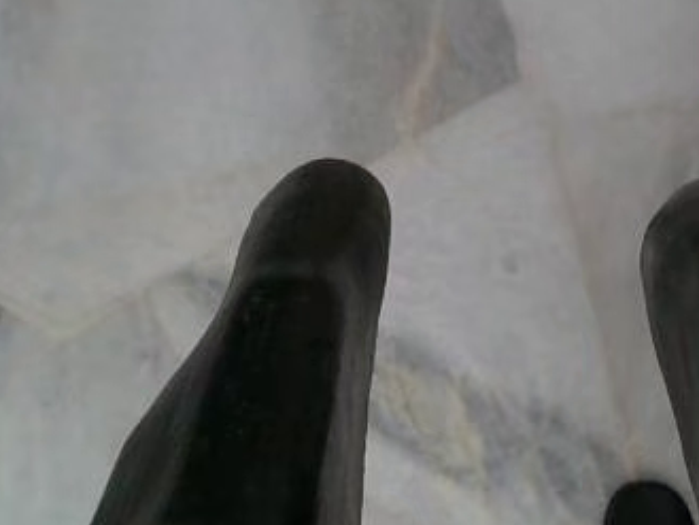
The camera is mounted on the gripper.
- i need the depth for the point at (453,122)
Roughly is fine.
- about 69 centimetres
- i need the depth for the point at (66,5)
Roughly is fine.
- about 77 centimetres
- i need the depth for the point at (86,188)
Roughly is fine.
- about 74 centimetres
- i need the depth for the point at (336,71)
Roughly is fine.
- about 71 centimetres
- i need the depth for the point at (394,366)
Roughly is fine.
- about 67 centimetres
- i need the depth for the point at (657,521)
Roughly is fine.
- about 60 centimetres
